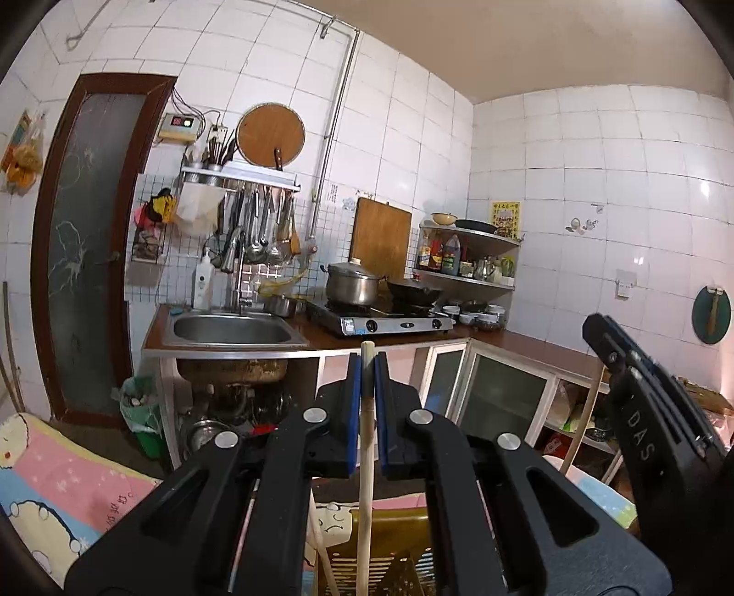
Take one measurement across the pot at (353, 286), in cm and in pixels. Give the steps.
Real span ~ 26.2 cm
Edges: (325, 289), (381, 277)
Span in pixels = sqrt((381 - 325)**2 + (289 - 277)**2) = 57 px
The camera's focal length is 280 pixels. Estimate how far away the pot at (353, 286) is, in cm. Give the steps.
Distance from the camera = focal length * real span / span in pixels = 280 * 26.2 / 57 = 128.7 cm
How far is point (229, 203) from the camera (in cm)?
117.3
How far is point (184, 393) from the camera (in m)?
1.194
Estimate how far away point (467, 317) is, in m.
1.870
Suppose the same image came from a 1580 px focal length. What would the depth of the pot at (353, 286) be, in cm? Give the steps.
Distance from the camera = focal length * real span / span in pixels = 1580 * 26.2 / 57 = 726.2 cm
